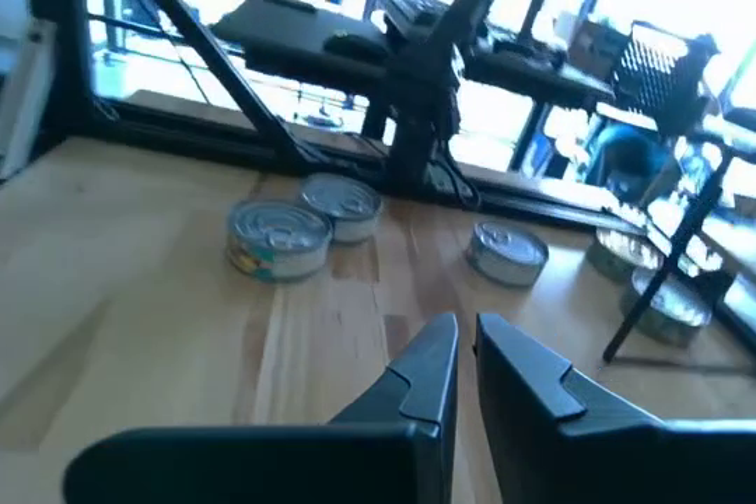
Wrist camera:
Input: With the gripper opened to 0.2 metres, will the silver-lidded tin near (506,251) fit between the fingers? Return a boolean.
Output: true
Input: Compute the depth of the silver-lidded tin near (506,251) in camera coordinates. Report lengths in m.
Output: 0.464 metres
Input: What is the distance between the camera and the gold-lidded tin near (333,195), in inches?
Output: 17.9 inches
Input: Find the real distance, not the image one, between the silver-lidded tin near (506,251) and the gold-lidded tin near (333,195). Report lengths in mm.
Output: 182 millimetres
